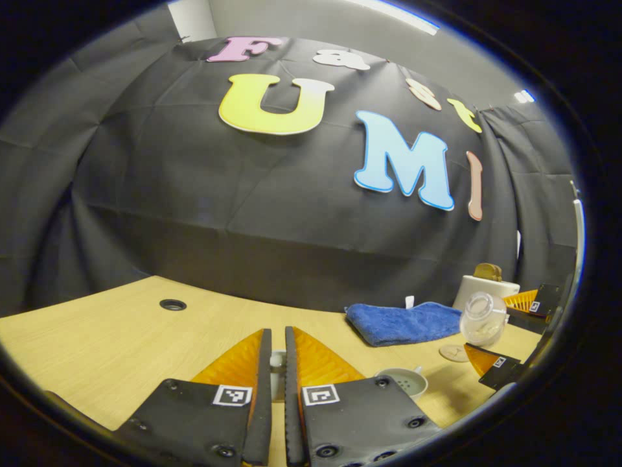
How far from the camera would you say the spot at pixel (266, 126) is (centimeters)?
50.3 cm
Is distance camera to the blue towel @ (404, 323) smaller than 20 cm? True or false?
False
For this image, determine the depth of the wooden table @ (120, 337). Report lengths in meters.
0.152 m
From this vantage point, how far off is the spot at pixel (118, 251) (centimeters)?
39.4 cm
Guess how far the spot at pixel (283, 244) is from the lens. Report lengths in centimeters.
50.6 cm
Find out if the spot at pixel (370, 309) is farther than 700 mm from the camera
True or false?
False
